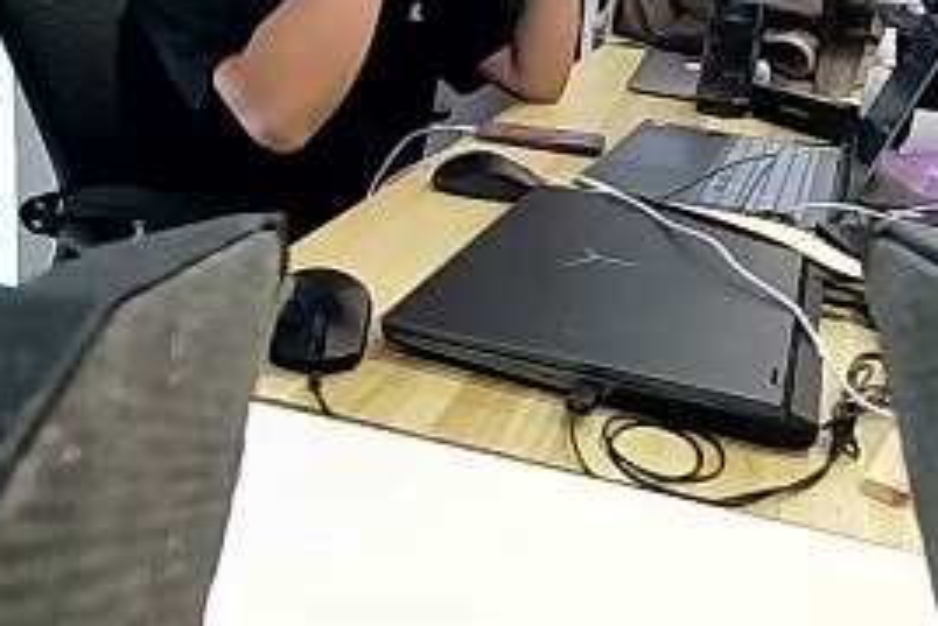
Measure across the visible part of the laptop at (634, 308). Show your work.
True size ≈ 27.6 cm
Edges: (453, 259), (818, 358)
Apparent size = √((818 − 453)² + (358 − 259)²) = 378 px
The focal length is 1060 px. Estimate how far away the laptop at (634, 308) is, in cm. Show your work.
Distance = focal length × true size / apparent size = 1060 × 27.6 / 378 = 77.4 cm
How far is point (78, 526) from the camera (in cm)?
6.4
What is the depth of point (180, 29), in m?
0.949
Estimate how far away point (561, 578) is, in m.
0.466
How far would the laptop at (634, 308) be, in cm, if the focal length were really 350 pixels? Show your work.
Distance = focal length × true size / apparent size = 350 × 27.6 / 378 = 25.6 cm
